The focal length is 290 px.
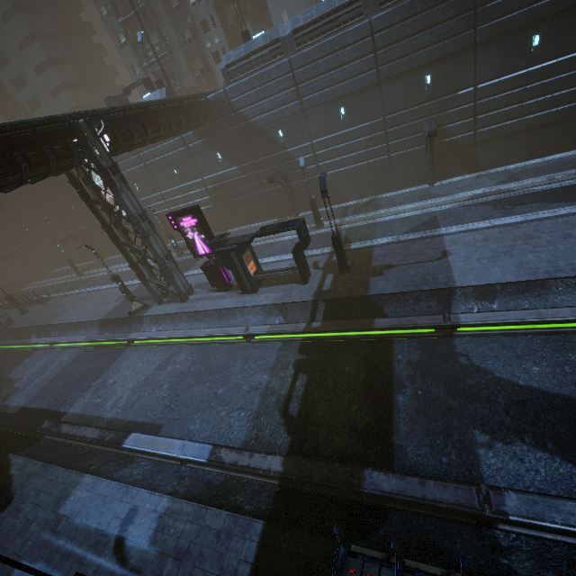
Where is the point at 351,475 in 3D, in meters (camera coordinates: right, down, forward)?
(1.88, 5.57, 8.55)

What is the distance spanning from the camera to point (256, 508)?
29.3ft

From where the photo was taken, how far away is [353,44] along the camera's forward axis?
2034 centimetres

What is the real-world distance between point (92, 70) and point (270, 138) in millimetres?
42851

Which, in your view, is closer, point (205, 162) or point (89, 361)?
point (89, 361)

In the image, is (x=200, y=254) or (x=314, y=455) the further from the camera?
(x=200, y=254)

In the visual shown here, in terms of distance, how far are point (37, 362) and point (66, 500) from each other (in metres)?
17.9

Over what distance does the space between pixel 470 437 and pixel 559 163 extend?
68.9 feet

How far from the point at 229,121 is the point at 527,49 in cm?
2169

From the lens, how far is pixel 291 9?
3073 centimetres

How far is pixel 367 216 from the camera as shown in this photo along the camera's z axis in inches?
895

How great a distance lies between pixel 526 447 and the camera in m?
8.31

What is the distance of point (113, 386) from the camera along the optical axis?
56.9 ft

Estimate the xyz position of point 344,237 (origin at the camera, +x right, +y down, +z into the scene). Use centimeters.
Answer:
(413, -373, 2112)

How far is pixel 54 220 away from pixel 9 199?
6643mm

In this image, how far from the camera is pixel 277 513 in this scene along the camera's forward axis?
8.61 meters

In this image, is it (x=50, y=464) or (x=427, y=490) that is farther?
(x=50, y=464)

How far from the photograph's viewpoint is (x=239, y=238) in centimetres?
1748

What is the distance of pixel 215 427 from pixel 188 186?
25863 millimetres

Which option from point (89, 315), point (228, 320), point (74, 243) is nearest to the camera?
point (228, 320)

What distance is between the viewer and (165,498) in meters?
9.48

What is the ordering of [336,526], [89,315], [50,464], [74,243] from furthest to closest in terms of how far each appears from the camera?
[74,243] → [89,315] → [50,464] → [336,526]

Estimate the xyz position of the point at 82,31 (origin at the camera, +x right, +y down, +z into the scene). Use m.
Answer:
(-32.78, -40.96, 45.91)
